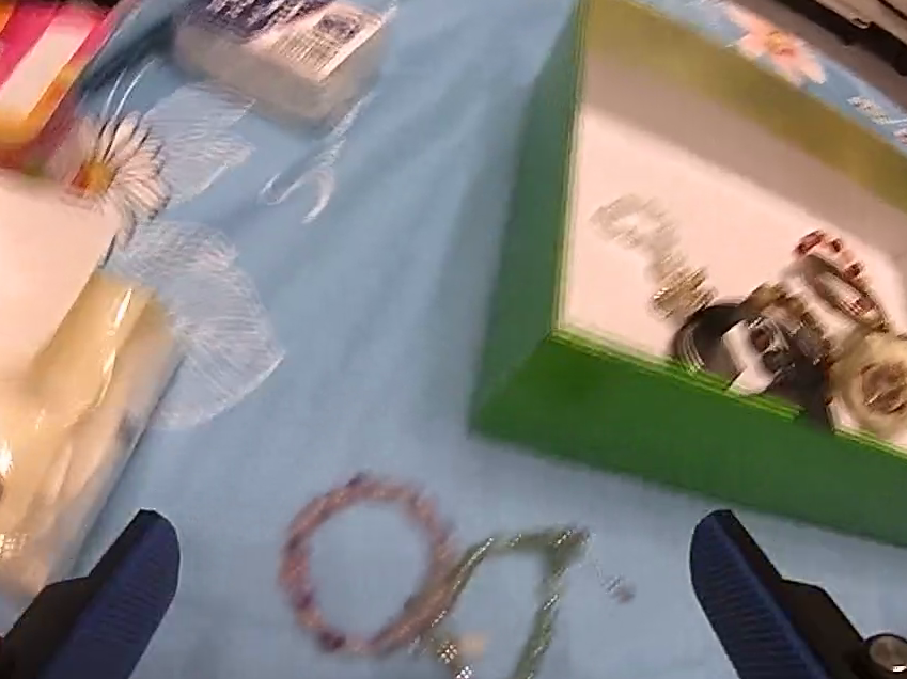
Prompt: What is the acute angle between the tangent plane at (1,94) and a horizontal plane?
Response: 1 deg

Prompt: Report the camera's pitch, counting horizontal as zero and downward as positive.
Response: 57 deg

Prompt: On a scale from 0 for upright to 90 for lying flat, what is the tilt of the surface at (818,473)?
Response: 1 deg

